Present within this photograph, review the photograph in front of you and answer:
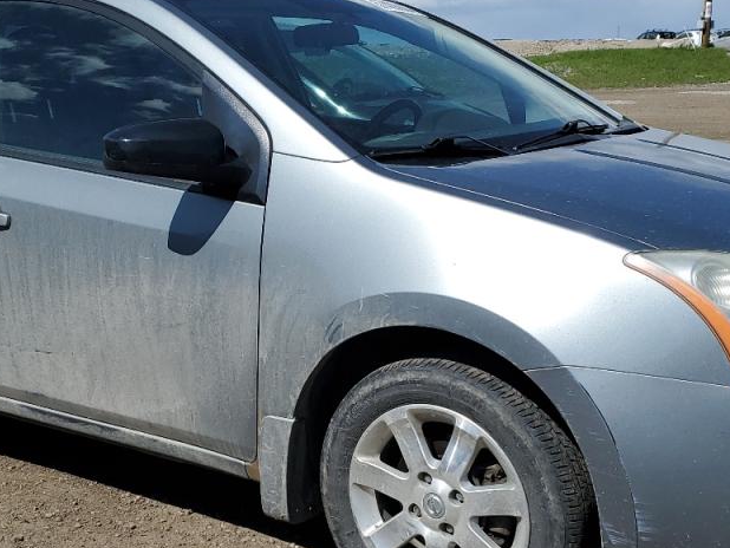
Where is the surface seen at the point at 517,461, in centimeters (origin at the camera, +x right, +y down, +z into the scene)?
(37, 46, 325)

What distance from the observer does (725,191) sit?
3.63m

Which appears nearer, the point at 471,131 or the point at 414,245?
the point at 414,245

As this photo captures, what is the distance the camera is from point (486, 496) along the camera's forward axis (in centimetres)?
333

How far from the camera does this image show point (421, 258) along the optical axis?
132 inches

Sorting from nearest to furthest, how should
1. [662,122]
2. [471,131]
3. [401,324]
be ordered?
1. [401,324]
2. [471,131]
3. [662,122]

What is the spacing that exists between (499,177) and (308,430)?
2.84 ft

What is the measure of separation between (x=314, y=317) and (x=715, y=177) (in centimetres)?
120

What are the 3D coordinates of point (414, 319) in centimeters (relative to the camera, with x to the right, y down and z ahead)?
(12, 11, 336)

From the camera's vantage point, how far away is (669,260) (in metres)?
3.16

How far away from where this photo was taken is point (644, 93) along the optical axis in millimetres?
28801

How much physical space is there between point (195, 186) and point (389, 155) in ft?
1.83

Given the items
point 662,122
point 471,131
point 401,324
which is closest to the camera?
point 401,324

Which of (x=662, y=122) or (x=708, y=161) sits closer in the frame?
(x=708, y=161)

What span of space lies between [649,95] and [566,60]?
11.5m

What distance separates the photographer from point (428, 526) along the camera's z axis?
3460 millimetres

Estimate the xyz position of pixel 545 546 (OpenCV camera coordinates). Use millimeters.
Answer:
(440, 665, 3255)

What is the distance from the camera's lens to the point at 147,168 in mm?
3591

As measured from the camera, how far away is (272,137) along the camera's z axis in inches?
144

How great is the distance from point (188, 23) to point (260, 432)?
4.00ft

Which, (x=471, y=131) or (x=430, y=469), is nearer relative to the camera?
(x=430, y=469)

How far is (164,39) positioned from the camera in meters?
3.94

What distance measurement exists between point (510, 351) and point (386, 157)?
2.37 ft
